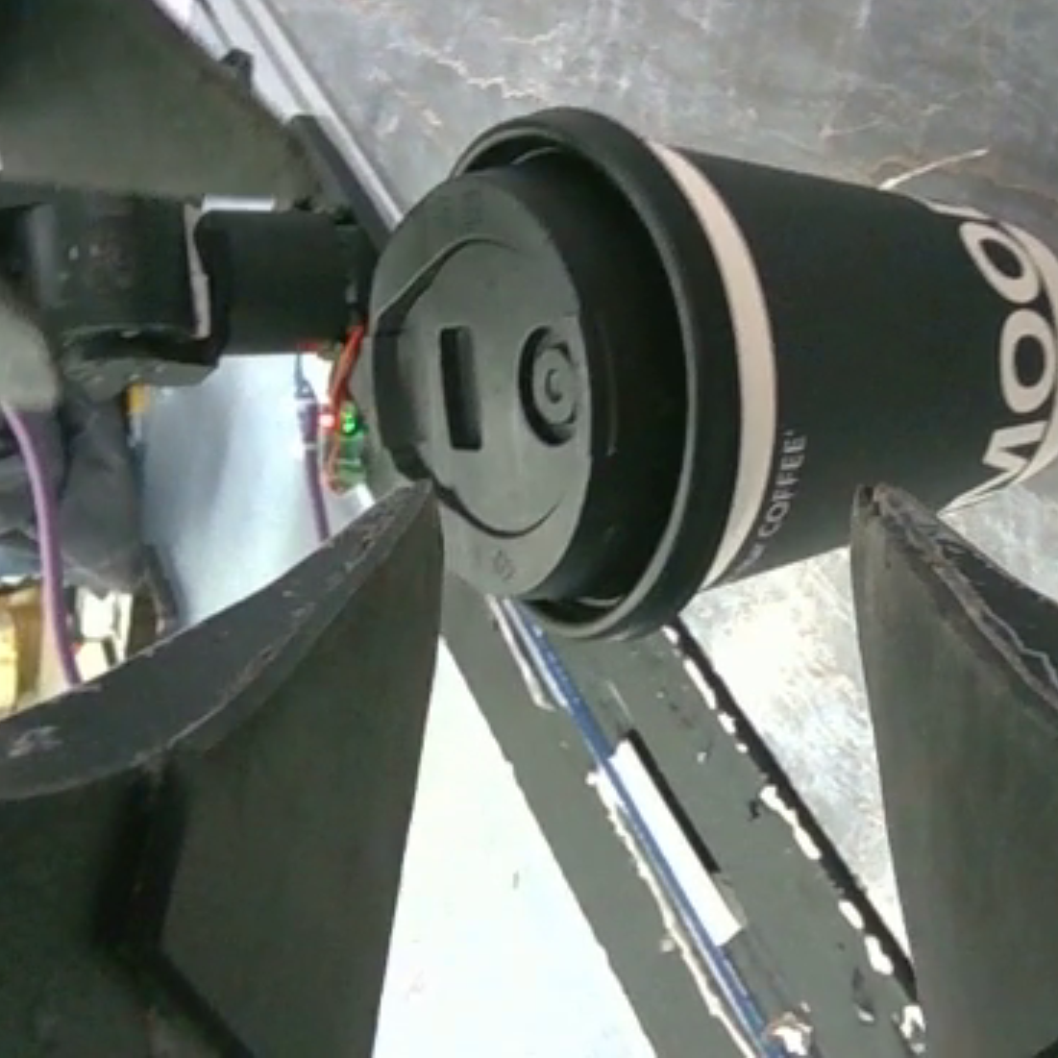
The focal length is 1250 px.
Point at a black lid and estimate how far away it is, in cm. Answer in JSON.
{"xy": [531, 373], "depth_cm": 18.9}
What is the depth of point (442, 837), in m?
0.511
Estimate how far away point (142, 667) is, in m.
0.092
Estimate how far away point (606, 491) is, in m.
0.179
